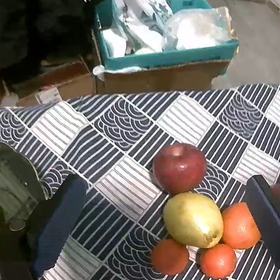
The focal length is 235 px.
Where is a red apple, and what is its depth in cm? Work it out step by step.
Location: (179, 168)
Opposite edges: (153, 175), (206, 160)
Size in the image = √((206 - 153)² + (175 - 160)²) = 55 px
Physical size ≈ 7.0 cm
Distance from the camera = focal length × physical size / size in the image = 235 × 7.0 / 55 = 29.9 cm
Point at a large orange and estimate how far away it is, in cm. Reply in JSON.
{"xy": [240, 225], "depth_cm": 25.2}
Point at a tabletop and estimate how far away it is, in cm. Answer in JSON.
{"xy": [109, 130], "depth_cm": 35.3}
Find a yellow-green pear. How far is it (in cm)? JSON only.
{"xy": [192, 219], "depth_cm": 24.3}
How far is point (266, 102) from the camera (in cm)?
42.9
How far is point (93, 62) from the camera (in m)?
0.731
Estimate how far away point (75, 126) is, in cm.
33.8
